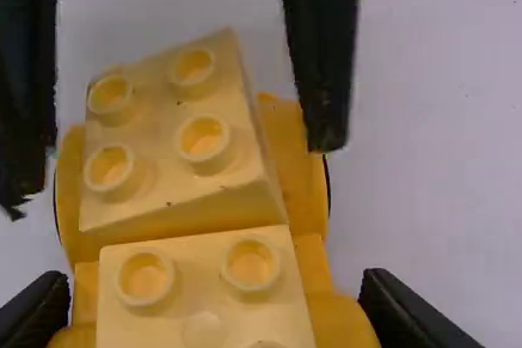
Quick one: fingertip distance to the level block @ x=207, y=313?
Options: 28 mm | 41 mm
28 mm
